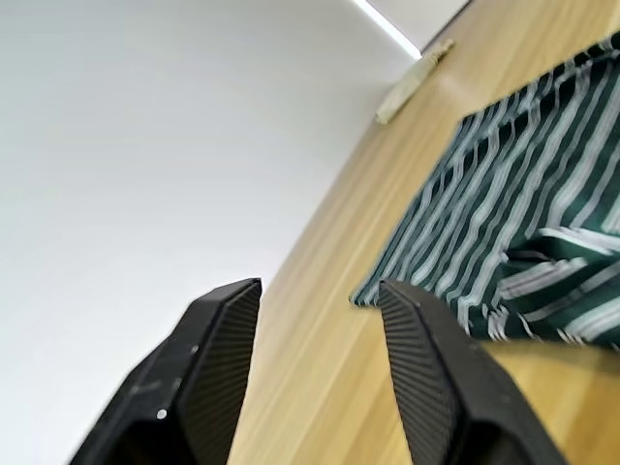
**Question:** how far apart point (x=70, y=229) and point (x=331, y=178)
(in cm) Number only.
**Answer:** 62.3

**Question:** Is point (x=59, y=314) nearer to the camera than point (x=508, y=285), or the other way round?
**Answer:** point (x=508, y=285)

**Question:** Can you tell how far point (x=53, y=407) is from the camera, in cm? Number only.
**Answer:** 57.8

